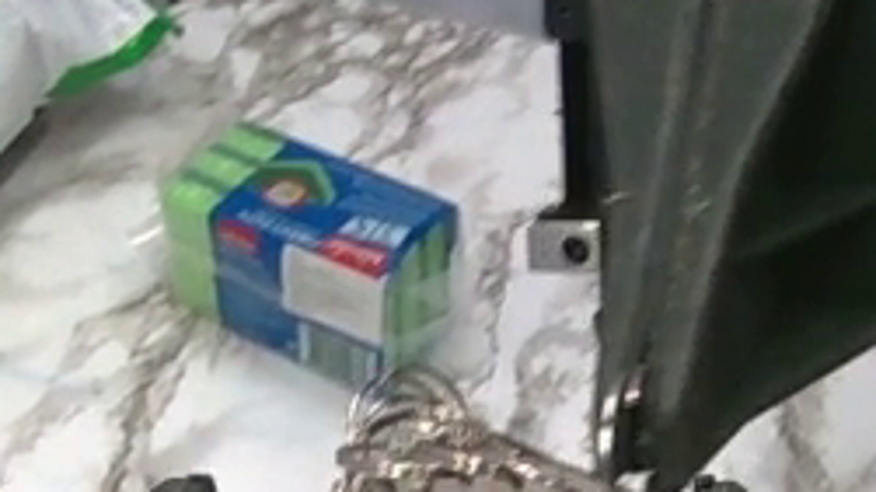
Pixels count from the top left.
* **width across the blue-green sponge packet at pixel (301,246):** 9.2 cm
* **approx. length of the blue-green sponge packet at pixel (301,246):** 13.7 cm
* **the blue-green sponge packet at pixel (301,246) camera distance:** 57.9 cm
